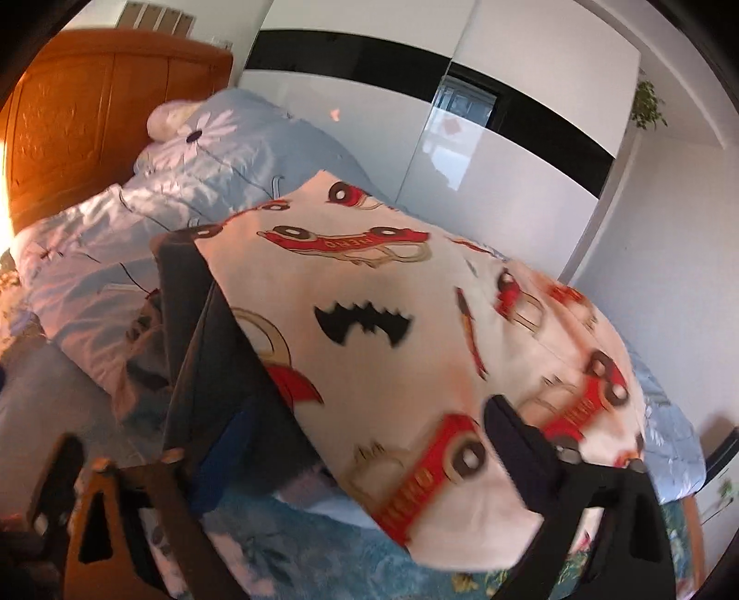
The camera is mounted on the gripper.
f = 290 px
Please estimate how far the point at (332, 519) lies from the point at (342, 116). (in centimeters) No need to be exact. Don't use digits.
Answer:
One hundred fifty centimetres
Identify whichever of the point at (296, 331) and the point at (323, 205) lies farther from the camera.
Answer:
The point at (323, 205)
Work out how far the point at (374, 271) is from the camera's viewpoint. (in centimeters) No need to be exact. Don't use digits.
Answer:
Fifteen centimetres
Is it the point at (342, 116) or the point at (243, 151) that's closer to the camera?
Answer:
The point at (243, 151)
What is the depth value of the point at (332, 519) in centimeters? No need to be exact. Don't use digits.
Answer:
Twenty-one centimetres
Q: distance between the point at (374, 271) and the point at (243, 151) in centimeters? No need to be exact. Don't use digits.
Answer:
Sixty-four centimetres
